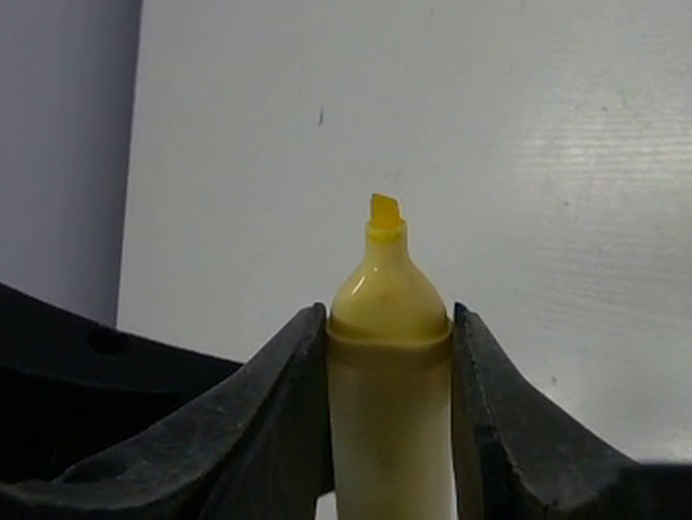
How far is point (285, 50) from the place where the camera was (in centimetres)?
56.7

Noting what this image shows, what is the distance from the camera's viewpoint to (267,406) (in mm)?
99

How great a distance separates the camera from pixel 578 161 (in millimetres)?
419

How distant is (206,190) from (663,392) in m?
0.379

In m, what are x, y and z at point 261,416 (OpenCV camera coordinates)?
(-0.010, 0.019, 0.095)

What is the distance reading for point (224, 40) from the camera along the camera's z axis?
611 mm

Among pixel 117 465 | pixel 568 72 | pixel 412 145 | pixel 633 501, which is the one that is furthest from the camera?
pixel 412 145

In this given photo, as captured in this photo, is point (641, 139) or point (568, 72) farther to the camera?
point (568, 72)

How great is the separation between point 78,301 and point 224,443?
0.672 metres

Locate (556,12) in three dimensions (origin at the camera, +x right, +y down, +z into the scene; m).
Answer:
(0.119, -0.140, 0.427)

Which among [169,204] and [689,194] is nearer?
[689,194]

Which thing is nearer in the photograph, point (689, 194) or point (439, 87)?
point (689, 194)

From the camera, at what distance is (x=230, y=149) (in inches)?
23.83

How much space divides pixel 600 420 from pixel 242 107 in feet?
1.143

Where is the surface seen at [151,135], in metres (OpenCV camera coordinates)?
(-0.163, -0.106, 0.671)

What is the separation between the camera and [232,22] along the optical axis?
1.987ft

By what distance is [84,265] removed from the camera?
0.721 m

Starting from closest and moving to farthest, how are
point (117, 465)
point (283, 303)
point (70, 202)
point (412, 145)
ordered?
point (117, 465)
point (412, 145)
point (283, 303)
point (70, 202)

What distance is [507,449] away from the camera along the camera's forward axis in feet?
0.271

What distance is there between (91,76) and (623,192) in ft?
1.625

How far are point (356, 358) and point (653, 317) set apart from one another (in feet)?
0.978

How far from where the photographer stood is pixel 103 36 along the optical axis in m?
0.707

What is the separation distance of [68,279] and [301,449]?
2.118ft
